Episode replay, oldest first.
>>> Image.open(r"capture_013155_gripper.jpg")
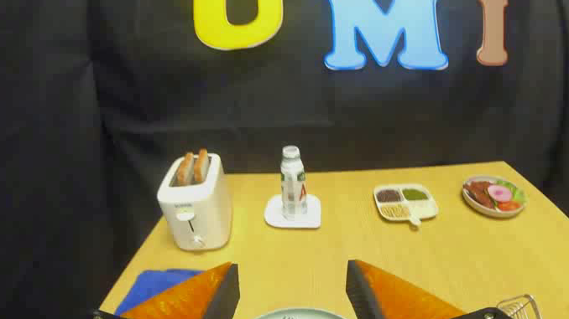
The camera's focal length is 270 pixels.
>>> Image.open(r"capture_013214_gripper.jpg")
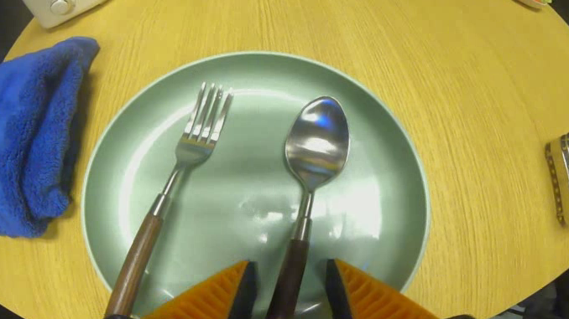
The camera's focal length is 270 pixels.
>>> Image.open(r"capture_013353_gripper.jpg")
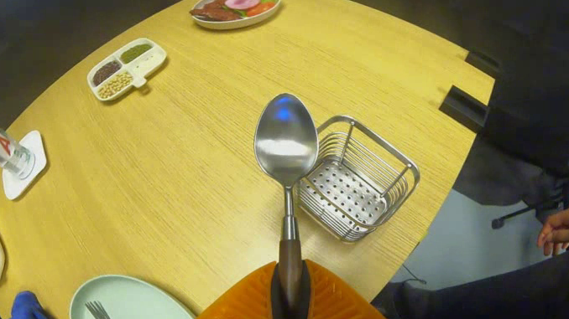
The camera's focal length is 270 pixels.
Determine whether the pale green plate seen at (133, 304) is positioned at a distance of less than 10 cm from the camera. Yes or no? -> no
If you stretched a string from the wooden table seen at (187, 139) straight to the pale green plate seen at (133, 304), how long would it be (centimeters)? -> approx. 25.9 cm
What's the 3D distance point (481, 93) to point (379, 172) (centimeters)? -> approx. 28.4 cm
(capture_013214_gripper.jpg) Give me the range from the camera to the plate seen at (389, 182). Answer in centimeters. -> approx. 16.1 cm
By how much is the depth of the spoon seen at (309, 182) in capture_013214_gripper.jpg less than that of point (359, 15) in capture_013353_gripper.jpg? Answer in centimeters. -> 35.4 cm
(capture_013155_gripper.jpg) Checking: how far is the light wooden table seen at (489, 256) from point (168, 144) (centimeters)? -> approx. 98.2 cm
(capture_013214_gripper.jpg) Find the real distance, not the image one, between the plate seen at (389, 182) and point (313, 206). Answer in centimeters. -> approx. 5.0 cm
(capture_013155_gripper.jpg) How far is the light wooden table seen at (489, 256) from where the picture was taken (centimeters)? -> approx. 44.6 cm
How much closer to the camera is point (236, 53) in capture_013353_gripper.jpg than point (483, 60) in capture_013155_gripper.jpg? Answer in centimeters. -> 22.1 cm
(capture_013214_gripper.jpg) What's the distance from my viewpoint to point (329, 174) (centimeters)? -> approx. 16.4 cm
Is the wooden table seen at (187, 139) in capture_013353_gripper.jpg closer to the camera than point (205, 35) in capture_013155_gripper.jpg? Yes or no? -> yes
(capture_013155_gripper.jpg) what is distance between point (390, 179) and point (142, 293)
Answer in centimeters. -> approx. 77.1 cm
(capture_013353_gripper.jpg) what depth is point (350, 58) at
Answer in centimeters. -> approx. 43.3 cm
